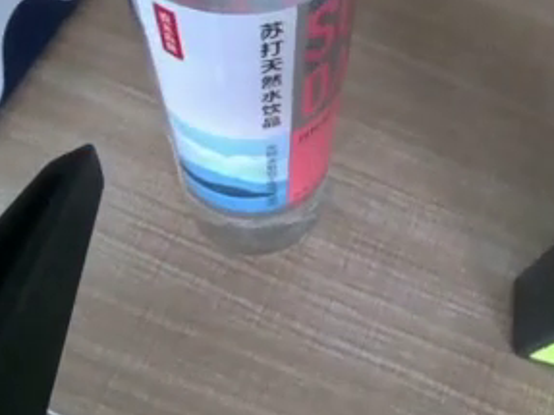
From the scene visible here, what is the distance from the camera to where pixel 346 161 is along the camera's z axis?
269mm

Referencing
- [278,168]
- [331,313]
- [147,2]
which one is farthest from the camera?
[331,313]

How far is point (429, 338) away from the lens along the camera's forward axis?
243 mm

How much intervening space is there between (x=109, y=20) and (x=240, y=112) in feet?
0.54

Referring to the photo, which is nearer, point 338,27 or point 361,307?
point 338,27

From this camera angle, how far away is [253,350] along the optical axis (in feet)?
0.80

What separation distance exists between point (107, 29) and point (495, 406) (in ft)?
0.75

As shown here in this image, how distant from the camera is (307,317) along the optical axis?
0.25m

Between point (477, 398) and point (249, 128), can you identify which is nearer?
point (249, 128)

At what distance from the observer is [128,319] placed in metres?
0.25

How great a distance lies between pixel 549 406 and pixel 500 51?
0.15m

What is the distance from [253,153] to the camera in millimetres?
175

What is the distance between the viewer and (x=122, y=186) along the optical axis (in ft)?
0.87

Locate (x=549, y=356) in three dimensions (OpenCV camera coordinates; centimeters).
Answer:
(9.9, 5.4, 22.7)

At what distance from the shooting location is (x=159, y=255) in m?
0.26

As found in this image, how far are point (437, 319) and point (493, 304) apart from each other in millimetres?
23

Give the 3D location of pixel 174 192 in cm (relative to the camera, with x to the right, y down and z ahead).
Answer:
(-4.2, -0.7, 26.5)

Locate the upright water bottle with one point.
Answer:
[246,33]

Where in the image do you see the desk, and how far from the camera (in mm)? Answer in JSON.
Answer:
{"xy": [452, 354], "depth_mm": 241}
